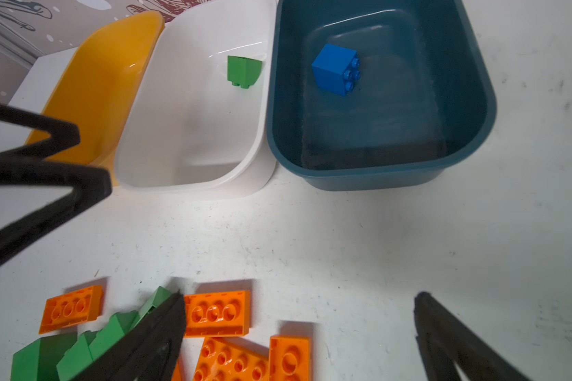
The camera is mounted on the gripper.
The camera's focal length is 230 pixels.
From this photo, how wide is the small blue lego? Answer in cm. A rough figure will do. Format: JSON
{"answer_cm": 5}
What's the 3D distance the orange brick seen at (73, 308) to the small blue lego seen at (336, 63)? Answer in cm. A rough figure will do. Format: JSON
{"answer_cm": 37}
